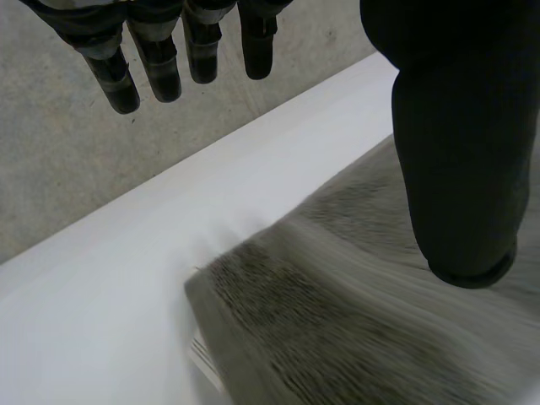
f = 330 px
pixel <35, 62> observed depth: 0.485 meters
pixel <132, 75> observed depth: 0.543 meters
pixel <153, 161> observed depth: 0.600 meters
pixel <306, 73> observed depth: 0.676 meters
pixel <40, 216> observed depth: 0.547 meters
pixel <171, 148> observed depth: 0.607 meters
